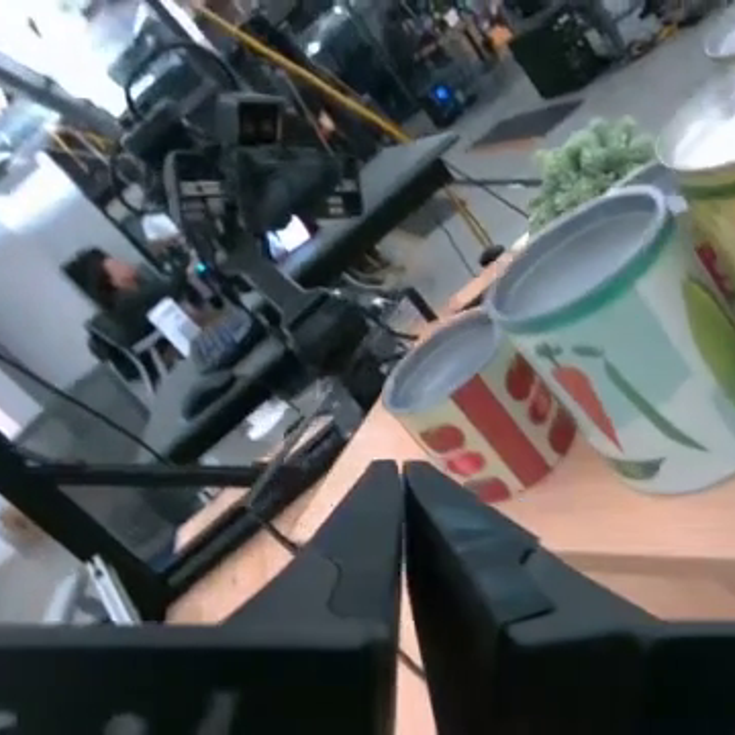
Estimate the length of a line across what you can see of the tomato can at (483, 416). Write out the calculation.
Physical size ≈ 8.3 cm
Opposite edges: (420, 343), (538, 479)
Size in the image = √((538 - 420)² + (479 - 343)²) = 180 px
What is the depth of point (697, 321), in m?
0.194
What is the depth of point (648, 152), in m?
0.587
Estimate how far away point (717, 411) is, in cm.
20.3
